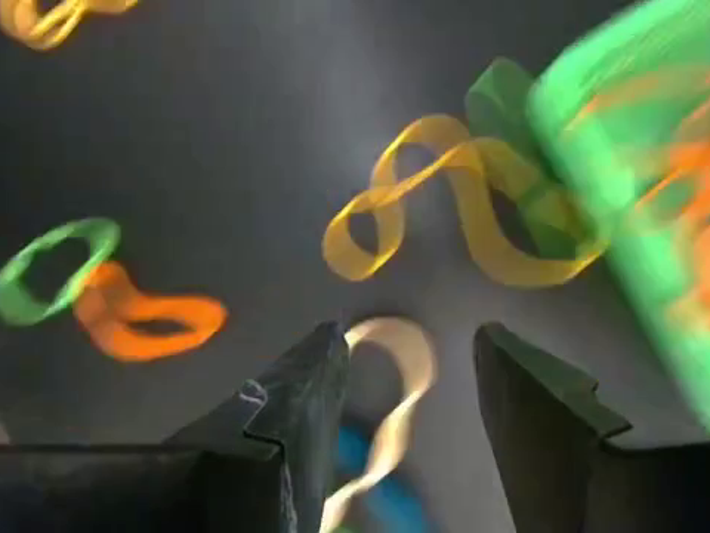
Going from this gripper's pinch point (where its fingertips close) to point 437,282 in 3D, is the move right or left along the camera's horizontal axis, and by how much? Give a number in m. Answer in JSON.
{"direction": "right", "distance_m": 0.021}

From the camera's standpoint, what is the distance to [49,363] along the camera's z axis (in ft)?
0.90

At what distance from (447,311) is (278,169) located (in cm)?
9.8

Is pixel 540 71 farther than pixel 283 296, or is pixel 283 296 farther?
pixel 283 296

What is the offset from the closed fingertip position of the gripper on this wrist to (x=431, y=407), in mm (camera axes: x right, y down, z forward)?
(21, 47, 110)

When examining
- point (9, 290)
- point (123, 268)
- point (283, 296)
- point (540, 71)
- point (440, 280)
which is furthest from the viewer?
point (9, 290)

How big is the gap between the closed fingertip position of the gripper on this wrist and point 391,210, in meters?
0.11

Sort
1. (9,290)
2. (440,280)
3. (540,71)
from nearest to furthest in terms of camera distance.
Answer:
(540,71)
(440,280)
(9,290)

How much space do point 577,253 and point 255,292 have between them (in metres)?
0.14

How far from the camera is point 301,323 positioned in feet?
0.75

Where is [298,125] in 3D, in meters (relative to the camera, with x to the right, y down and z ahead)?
(-0.025, -0.062, 0.212)

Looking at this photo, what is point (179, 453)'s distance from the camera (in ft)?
0.12

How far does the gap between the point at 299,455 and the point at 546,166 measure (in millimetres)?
163

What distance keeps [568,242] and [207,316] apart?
0.17 meters

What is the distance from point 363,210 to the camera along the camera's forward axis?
21.1cm

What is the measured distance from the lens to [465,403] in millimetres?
214

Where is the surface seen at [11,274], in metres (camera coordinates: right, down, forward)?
(-0.189, 0.005, 0.269)

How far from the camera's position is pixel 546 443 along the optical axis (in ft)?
0.24

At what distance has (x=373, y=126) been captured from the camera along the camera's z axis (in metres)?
0.20

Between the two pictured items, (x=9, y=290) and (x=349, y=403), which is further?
(x=9, y=290)

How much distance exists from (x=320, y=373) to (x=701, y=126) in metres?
0.17

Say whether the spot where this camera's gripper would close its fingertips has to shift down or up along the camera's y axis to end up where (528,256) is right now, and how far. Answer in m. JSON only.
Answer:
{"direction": "up", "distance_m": 0.022}

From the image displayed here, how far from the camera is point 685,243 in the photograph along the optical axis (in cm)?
17.1

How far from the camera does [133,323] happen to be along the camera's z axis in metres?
0.25

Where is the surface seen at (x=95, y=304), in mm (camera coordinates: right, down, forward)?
(-136, 20, 256)

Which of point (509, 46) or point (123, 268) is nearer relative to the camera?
point (509, 46)

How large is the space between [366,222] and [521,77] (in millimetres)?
86
